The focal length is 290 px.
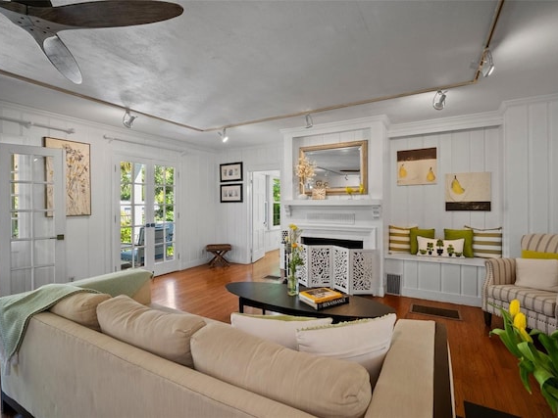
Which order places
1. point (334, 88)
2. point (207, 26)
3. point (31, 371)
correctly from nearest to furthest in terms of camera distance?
1. point (31, 371)
2. point (207, 26)
3. point (334, 88)

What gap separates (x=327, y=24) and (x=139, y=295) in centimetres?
251

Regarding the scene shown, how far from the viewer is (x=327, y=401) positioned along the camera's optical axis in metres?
0.81

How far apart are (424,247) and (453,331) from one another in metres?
1.36

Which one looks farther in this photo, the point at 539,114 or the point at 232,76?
the point at 539,114

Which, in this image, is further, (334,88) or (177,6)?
(334,88)

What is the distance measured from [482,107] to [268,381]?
408cm

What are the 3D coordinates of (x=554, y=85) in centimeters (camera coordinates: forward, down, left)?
(290, -125, -279)

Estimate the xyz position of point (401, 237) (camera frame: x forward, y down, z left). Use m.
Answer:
(4.21, 0.41, -1.79)

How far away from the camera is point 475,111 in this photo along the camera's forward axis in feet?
12.1

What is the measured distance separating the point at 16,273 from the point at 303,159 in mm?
3869

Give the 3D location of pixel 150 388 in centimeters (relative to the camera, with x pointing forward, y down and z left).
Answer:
(105, 64, 46)

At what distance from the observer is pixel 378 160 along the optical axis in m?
4.00

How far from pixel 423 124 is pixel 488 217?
5.11ft

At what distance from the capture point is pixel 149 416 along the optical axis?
41.9 inches

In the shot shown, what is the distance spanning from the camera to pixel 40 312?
1594 millimetres

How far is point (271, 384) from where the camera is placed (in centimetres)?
90

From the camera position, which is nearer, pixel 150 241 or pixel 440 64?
pixel 440 64

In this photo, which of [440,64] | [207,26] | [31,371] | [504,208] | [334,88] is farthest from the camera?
[504,208]

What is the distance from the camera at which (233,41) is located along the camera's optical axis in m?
2.12

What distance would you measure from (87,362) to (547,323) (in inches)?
129

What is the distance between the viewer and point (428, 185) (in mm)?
4274

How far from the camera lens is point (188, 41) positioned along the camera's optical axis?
83.6 inches
